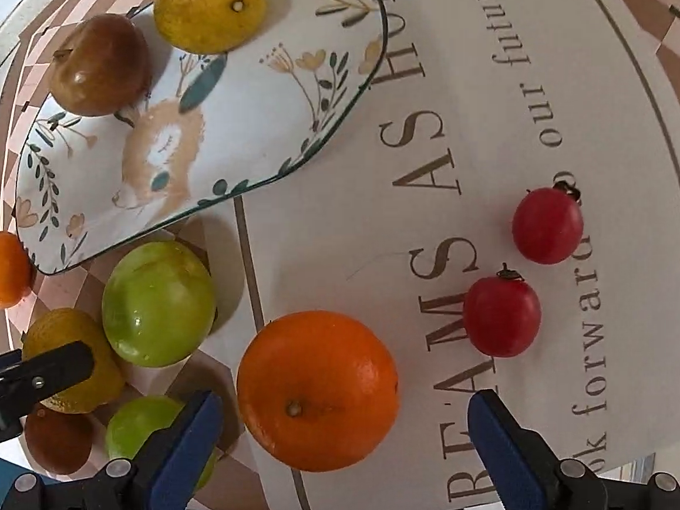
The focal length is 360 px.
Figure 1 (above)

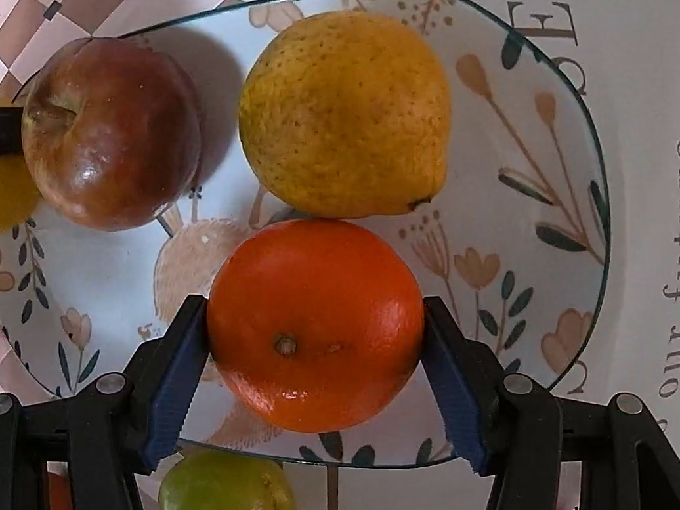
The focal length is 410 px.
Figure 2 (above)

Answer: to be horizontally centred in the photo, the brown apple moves right.
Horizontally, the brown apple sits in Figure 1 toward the left.
